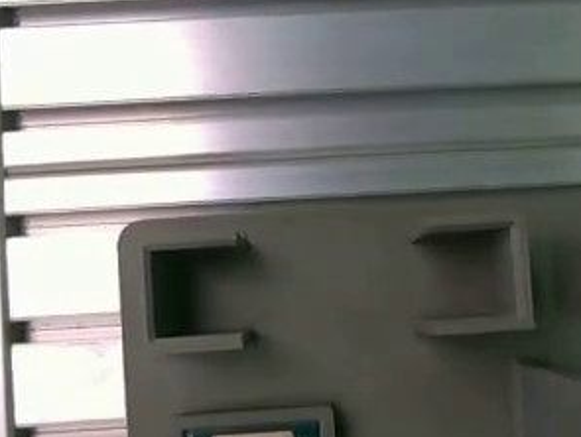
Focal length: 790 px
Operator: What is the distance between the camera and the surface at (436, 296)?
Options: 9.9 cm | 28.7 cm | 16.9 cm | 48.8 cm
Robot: 28.7 cm
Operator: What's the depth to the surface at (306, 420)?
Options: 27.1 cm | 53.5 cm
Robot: 27.1 cm
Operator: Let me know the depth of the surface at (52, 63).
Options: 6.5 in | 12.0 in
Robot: 12.0 in
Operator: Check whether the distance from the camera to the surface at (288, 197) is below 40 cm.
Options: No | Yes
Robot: Yes
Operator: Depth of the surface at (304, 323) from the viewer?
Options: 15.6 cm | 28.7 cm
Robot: 28.7 cm
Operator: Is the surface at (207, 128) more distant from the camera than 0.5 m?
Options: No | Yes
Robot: No
